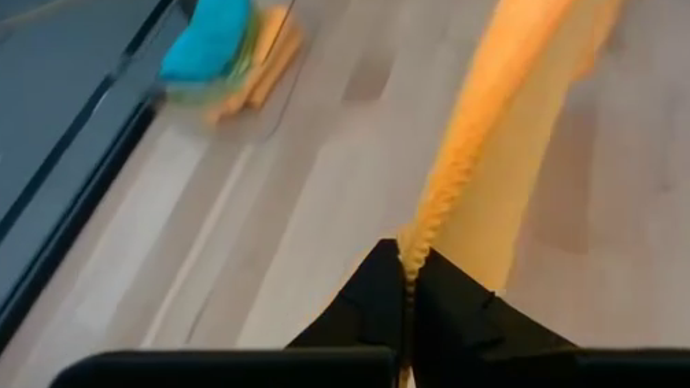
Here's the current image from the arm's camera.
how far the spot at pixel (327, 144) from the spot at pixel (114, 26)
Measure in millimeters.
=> The estimated distance from the spot at pixel (114, 26) to the spot at pixel (327, 144) is 2099 mm.
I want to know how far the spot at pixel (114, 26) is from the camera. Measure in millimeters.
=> From the lens, the spot at pixel (114, 26) is about 2136 mm away.
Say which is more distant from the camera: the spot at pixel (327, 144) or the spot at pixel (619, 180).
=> Between the spot at pixel (327, 144) and the spot at pixel (619, 180), the object deeper in the scene is the spot at pixel (327, 144).
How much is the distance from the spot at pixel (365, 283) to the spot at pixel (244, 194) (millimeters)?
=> The straight-line distance between the spot at pixel (365, 283) and the spot at pixel (244, 194) is 425 mm.
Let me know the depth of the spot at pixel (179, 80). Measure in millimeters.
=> Measured from the camera, the spot at pixel (179, 80) is 509 mm away.
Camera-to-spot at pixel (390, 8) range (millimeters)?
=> From the look of it, the spot at pixel (390, 8) is 595 mm from the camera.
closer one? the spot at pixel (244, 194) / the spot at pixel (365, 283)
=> Of the spot at pixel (244, 194) and the spot at pixel (365, 283), nearest the camera position is the spot at pixel (365, 283).
